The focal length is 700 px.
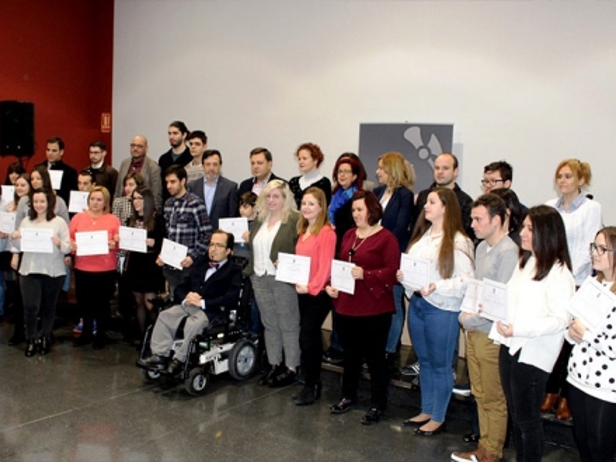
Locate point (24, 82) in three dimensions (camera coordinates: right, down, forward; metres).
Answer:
(-4.03, -2.12, 9.76)

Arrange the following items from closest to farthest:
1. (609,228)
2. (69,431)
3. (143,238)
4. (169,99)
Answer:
(609,228)
(69,431)
(143,238)
(169,99)

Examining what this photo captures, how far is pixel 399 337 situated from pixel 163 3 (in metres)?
6.61

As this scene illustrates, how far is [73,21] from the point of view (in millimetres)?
10289

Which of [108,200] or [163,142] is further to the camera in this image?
[163,142]

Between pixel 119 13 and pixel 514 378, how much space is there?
8801mm

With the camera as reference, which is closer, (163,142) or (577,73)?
(577,73)

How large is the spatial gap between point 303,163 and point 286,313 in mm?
1303

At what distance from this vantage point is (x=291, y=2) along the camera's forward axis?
859cm

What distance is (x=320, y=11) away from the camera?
8349 millimetres

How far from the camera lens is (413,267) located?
4.38 meters

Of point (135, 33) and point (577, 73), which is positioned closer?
point (577, 73)

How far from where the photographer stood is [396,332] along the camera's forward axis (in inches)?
216

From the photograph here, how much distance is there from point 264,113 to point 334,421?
5.04 m

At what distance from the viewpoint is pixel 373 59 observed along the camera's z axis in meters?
7.95

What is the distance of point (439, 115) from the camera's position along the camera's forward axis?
756cm

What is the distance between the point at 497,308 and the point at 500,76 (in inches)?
160

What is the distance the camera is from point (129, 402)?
16.7 feet

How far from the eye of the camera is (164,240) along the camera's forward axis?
5723 mm

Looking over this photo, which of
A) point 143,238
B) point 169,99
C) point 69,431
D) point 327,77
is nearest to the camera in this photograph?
point 69,431

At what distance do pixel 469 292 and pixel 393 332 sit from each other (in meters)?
1.51

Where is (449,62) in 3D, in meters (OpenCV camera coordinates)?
(1.47, -1.76, 7.46)

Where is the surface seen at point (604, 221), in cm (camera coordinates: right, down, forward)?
(273, -9, 671)
